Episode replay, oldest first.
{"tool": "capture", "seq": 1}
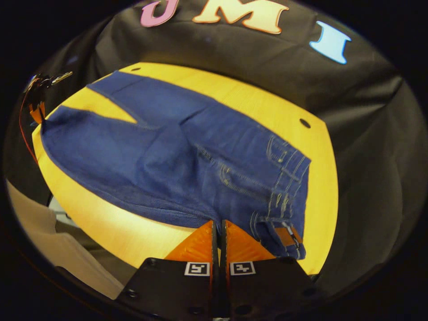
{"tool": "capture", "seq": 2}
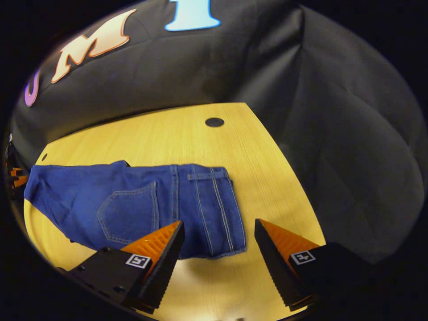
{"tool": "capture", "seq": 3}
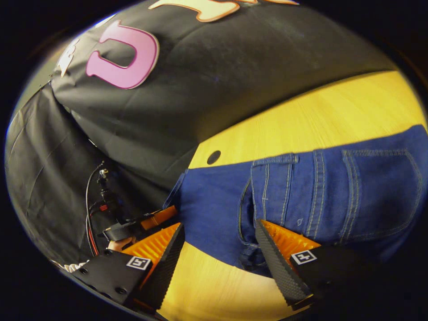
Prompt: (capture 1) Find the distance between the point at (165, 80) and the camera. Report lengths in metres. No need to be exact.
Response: 0.43 meters

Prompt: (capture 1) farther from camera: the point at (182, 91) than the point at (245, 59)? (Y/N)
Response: N

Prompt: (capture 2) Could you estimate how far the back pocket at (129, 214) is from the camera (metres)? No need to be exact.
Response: 0.18 meters

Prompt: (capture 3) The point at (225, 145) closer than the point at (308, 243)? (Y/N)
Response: N

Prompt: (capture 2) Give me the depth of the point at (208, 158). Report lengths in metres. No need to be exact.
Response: 0.30 meters

